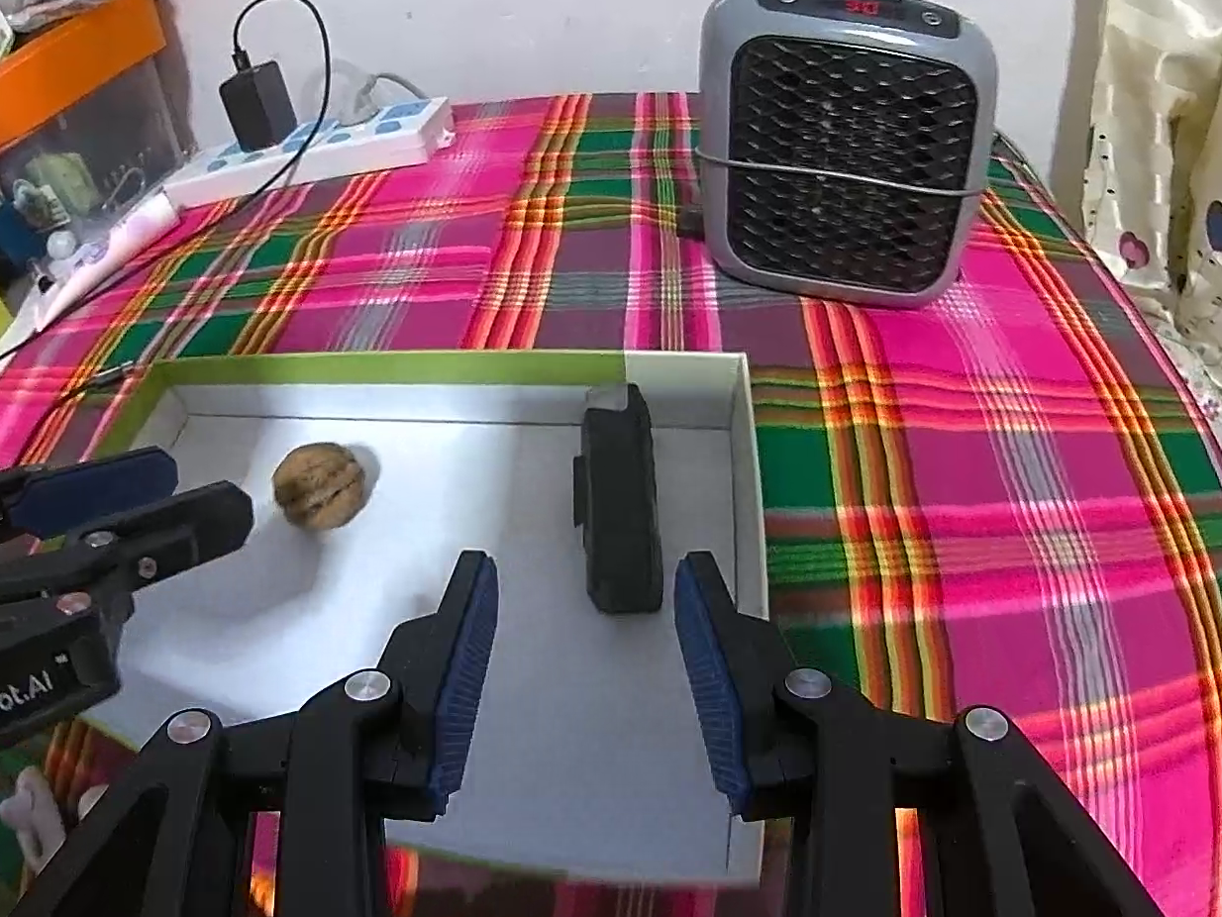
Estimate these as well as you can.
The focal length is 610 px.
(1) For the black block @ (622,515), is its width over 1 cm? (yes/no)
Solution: yes
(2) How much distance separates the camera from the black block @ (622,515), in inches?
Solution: roughly 6.2 in
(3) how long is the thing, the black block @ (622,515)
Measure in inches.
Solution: roughly 2.4 in
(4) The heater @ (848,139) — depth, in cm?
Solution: roughly 18.9 cm
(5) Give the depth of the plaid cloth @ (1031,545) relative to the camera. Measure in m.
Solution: roughly 0.160 m
